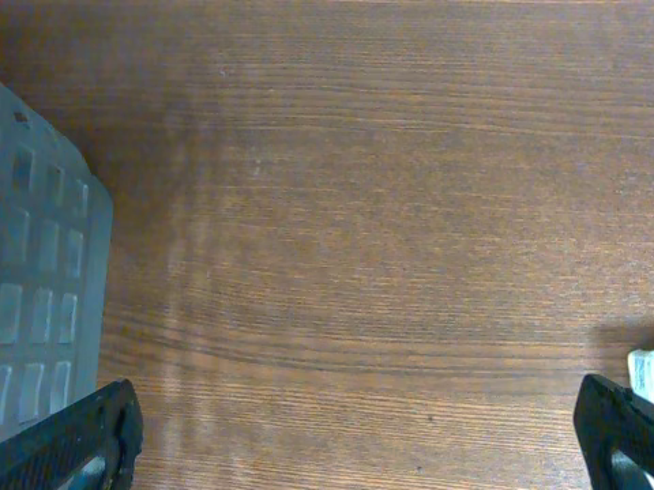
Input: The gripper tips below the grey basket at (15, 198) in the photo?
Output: Yes.
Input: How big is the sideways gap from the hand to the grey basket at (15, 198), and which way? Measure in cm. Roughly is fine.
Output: 17 cm left, roughly.
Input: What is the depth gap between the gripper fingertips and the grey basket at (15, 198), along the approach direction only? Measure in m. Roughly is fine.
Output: Estimated 0.13 m.
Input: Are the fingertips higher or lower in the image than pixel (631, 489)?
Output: In the image, the fingertips appear higher than pixel (631, 489).
